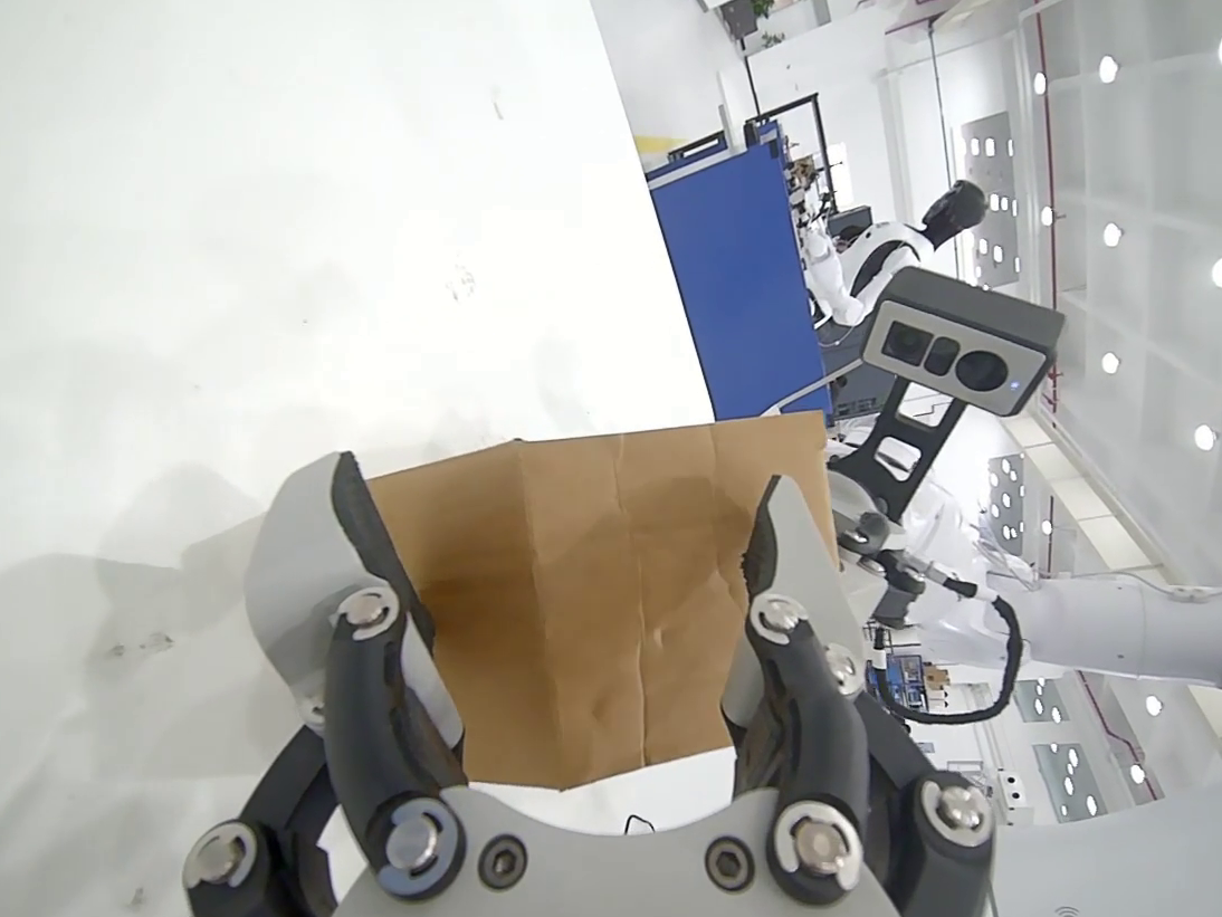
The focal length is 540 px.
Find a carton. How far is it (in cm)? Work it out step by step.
Position in the image: (593, 614)
Edges: (591, 438), (676, 759)
Apparent size = √((676 − 591)² + (759 − 438)²) = 332 px
True size ≈ 8.4 cm
Distance = focal length × true size ÷ apparent size = 540 × 8.4 ÷ 332 = 13.7 cm
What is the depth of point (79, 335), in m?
0.114
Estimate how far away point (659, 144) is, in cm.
347.2
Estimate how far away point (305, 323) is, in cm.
17.1
